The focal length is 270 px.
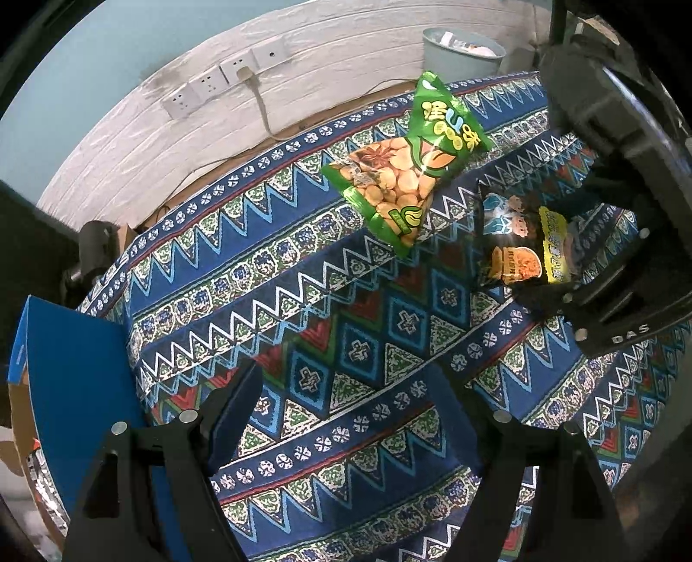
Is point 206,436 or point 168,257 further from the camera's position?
point 168,257

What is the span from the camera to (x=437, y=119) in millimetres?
134

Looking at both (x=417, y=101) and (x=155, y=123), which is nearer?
(x=417, y=101)

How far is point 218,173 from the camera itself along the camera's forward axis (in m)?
0.710

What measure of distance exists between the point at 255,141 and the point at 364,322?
2.463ft

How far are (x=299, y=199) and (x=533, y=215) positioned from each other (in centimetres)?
17.3

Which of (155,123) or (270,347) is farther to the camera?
(155,123)

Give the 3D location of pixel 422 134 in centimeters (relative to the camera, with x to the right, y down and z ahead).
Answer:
(4.8, -9.7, 13.8)

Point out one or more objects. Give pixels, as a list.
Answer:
- blue box (82,389)

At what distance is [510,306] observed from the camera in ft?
0.532

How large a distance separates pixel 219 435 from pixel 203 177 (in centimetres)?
84.5

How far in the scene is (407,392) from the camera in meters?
0.154

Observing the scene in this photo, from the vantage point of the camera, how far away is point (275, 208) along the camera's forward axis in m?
0.192

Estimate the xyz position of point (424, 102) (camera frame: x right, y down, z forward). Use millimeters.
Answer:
(55, -129, 142)

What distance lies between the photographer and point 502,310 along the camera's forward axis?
16.2 cm

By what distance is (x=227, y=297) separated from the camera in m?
0.176

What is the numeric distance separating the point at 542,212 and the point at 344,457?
0.702 feet

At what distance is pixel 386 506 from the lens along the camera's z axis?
0.127m
